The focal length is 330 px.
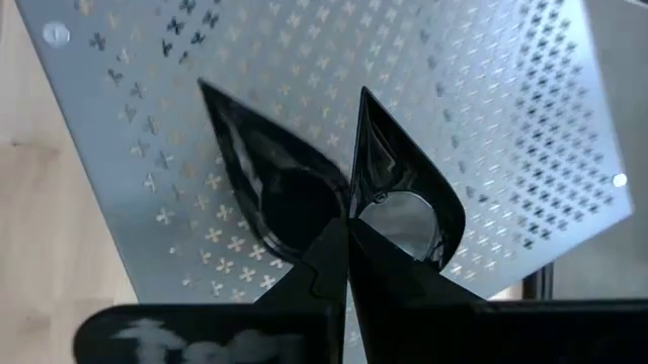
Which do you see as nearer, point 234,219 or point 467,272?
point 234,219

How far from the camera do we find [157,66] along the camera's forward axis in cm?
14.7

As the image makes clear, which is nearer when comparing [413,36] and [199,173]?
[199,173]

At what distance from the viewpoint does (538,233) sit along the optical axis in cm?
21.9

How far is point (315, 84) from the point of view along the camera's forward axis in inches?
6.71

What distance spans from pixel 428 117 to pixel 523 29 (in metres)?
0.10

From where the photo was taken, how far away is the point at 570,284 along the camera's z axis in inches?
17.16

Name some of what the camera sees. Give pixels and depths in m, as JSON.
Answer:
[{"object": "glossy black teardrop dish", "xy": [303, 187], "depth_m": 0.164}, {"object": "perforated grey metal stand", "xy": [486, 111], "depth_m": 0.204}]

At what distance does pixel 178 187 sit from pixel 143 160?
1.9 cm

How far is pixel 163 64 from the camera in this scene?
0.15 metres

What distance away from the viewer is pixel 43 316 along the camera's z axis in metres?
0.26

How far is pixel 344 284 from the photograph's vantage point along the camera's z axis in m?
0.07

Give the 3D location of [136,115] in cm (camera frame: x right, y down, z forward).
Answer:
(-8.2, -2.9, 14.5)

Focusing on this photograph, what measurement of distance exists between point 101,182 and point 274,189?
75 millimetres

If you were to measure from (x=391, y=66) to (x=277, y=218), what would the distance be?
0.345 feet

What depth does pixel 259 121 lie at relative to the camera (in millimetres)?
161

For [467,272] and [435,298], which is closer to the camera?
[435,298]

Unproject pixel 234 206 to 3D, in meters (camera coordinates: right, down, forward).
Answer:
(-0.042, 0.012, 0.158)
